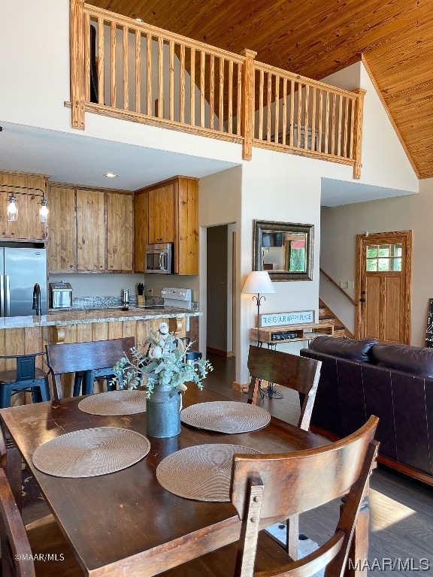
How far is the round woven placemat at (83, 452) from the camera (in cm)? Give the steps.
Edge pixels: (32, 462), (150, 443)
Actual size ≈ 40.2 cm
Size in the image = sqrt((150 - 32)^2 + (462 - 443)^2) = 120 px
Focal length ≈ 420 px
Depth = focal length * actual size / size in the image = 420 * 40.2 / 120 = 140.7 cm
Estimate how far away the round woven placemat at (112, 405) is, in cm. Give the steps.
Edge pixels: (78, 403), (145, 403)
Actual size ≈ 31.4 cm
Size in the image = 145 - 78 = 67 px
Depth = focal length * actual size / size in the image = 420 * 31.4 / 67 = 196.8 cm
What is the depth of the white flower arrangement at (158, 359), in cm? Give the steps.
Edge pixels: (113, 366), (212, 367)
Actual size ≈ 35.8 cm
Size in the image = sqrt((212 - 113)^2 + (367 - 366)^2) = 99 px
Depth = focal length * actual size / size in the image = 420 * 35.8 / 99 = 151.9 cm
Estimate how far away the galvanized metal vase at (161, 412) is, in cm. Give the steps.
Edge pixels: (163, 385), (163, 438)
Actual size ≈ 19.9 cm
Size in the image = 438 - 385 = 53 px
Depth = focal length * actual size / size in the image = 420 * 19.9 / 53 = 157.7 cm
